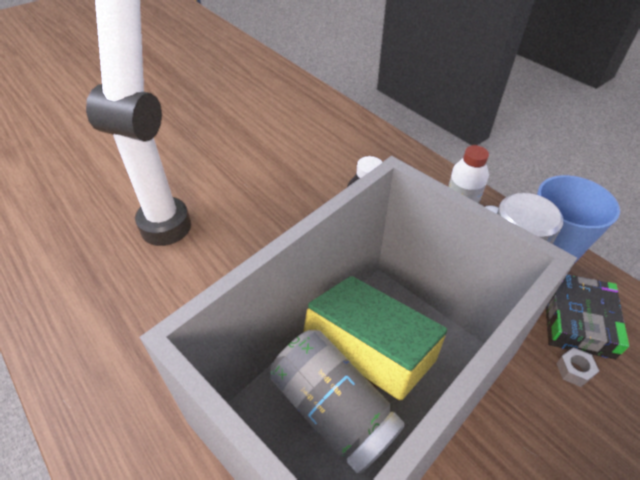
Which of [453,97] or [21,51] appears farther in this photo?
[453,97]

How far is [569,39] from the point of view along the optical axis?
8.036 feet

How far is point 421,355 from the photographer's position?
0.399m

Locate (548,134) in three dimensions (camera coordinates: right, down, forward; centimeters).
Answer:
(108.0, -49.8, 219.6)

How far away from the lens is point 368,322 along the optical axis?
427 mm

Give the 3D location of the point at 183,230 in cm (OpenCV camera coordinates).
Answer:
(-18.4, -1.3, 62.6)

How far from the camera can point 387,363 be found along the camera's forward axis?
39.8 centimetres

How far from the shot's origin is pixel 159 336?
344mm

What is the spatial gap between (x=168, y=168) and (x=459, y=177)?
0.444 m

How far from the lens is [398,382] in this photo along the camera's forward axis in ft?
1.303

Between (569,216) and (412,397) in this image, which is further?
(569,216)

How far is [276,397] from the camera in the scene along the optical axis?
0.485 meters

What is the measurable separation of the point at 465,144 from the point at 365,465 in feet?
6.523

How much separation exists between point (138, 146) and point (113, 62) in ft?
0.301

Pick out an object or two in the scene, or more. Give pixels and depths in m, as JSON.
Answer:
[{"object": "box", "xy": [587, 318], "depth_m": 0.516}, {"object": "nut", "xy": [582, 362], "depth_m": 0.507}]

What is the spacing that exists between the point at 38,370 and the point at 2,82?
0.685m

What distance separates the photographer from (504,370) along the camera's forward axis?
50.9 centimetres

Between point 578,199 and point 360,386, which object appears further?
point 578,199
